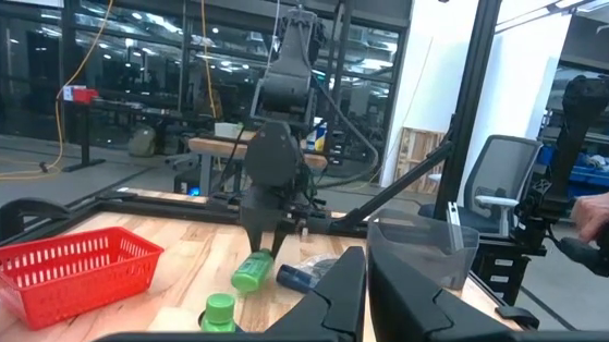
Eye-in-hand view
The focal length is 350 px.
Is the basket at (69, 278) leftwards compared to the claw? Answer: yes
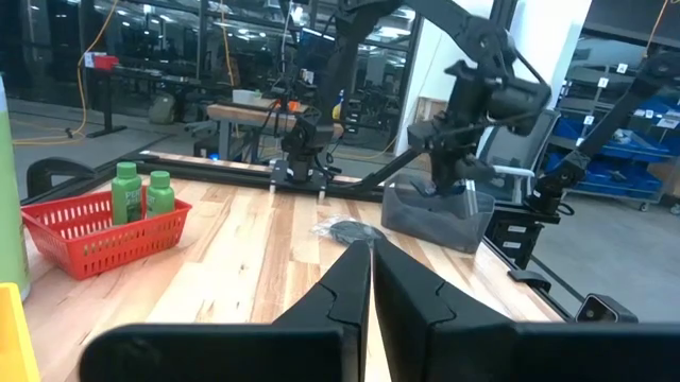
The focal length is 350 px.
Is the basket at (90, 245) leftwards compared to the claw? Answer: yes
